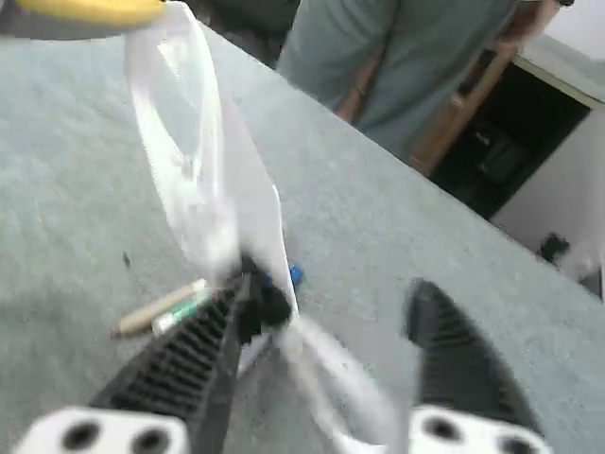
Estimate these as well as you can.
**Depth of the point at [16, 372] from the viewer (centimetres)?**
About 26.1 centimetres.

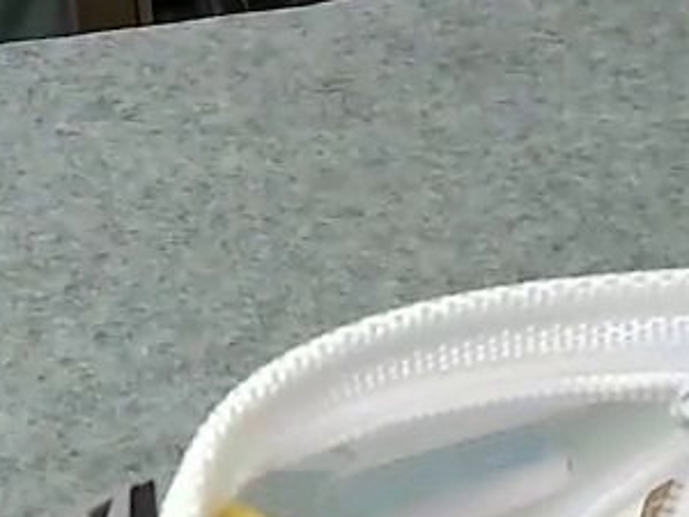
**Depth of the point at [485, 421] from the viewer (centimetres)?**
About 16.3 centimetres.

